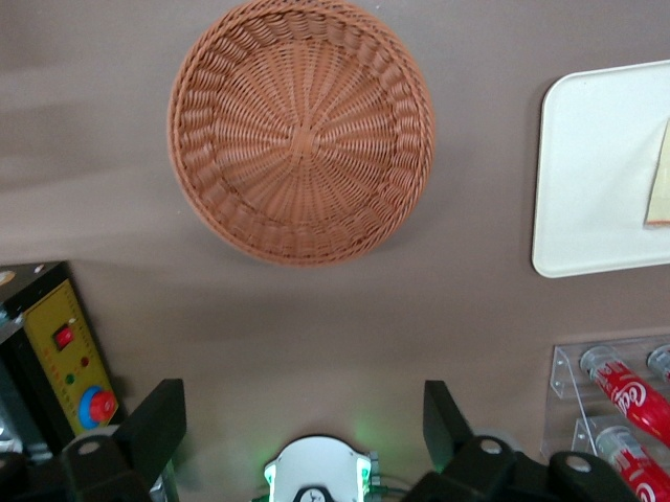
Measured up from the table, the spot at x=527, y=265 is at 0 in.
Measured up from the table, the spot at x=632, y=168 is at 0 in.
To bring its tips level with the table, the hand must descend 15 in.
